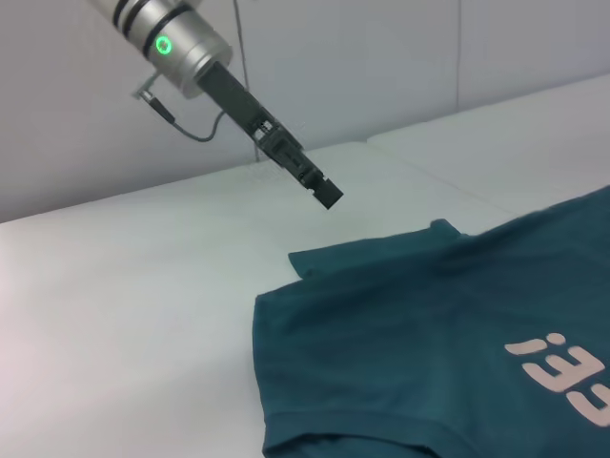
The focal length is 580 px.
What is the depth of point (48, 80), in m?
0.781
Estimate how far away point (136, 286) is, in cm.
62.0
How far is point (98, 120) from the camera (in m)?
0.828
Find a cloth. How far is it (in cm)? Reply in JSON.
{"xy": [322, 261], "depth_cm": 62.5}
